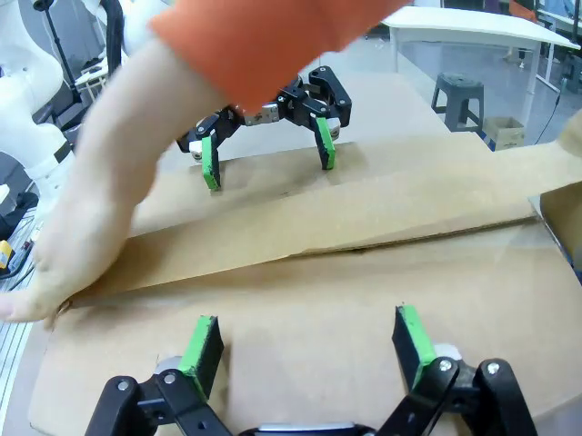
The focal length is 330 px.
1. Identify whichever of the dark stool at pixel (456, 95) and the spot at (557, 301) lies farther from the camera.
the dark stool at pixel (456, 95)
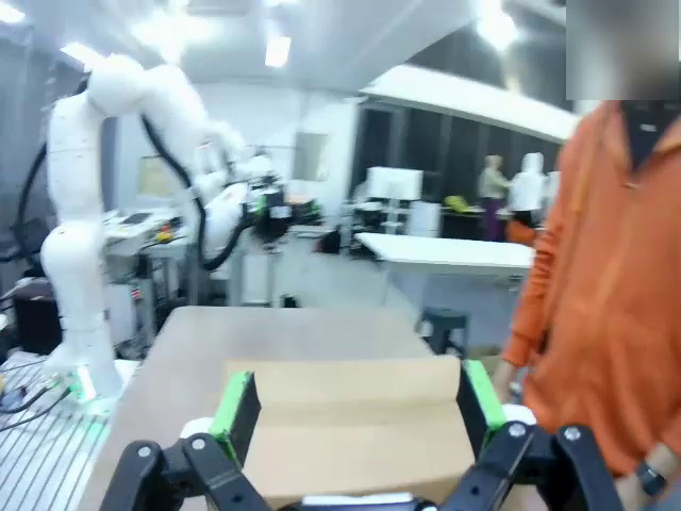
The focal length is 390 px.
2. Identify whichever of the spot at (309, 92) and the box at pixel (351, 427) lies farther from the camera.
the spot at (309, 92)
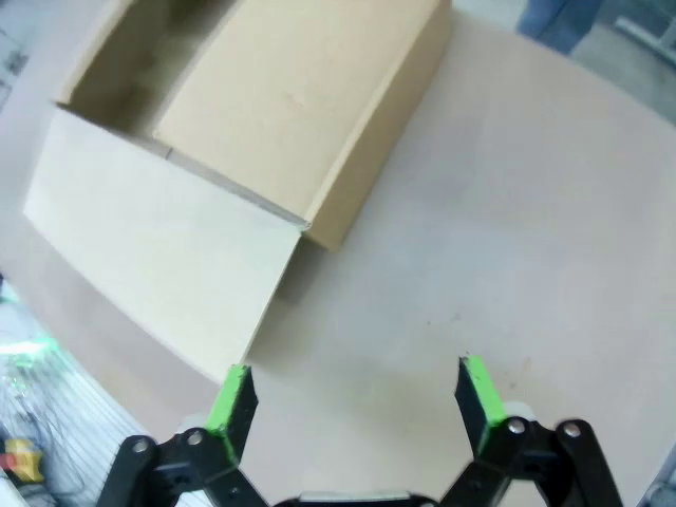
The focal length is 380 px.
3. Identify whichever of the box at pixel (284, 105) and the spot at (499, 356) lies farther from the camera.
the spot at (499, 356)
